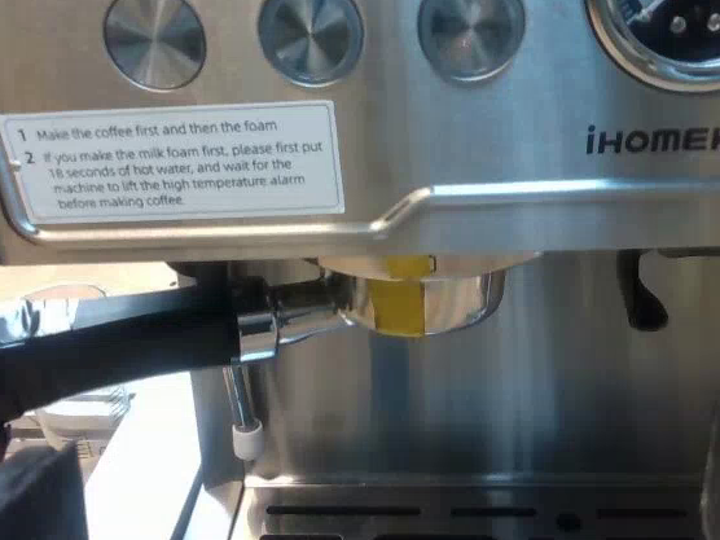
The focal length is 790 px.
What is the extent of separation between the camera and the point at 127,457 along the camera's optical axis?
38.4 centimetres

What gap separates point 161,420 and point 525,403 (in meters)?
0.190

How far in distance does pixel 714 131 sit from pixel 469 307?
8.6cm

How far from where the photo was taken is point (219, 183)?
0.559 feet

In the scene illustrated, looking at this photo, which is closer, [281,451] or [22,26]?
[22,26]

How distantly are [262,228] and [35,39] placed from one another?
57 mm

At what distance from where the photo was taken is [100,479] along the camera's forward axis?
372mm

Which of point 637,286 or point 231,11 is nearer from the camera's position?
point 231,11

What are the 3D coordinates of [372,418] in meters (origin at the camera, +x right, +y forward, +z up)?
(0.005, 0.335, -0.064)

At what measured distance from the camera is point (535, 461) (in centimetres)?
33.9

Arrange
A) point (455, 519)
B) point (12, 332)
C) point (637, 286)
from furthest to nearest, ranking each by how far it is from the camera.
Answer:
point (455, 519)
point (637, 286)
point (12, 332)

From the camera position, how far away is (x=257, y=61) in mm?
158

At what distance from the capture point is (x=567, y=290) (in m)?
0.299

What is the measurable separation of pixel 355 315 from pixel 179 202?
83 mm

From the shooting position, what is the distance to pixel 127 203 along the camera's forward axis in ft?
0.572

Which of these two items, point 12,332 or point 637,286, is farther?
point 637,286

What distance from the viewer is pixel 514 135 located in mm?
161

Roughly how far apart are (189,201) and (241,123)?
0.85 inches

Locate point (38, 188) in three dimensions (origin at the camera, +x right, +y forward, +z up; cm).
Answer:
(-6.9, 17.4, 1.7)

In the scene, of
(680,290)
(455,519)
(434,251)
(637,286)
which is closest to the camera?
(434,251)

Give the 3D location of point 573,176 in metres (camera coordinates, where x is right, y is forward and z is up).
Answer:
(0.044, 0.165, 0.019)

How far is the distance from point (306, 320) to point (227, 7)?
0.370ft

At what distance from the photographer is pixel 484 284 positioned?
0.731 feet
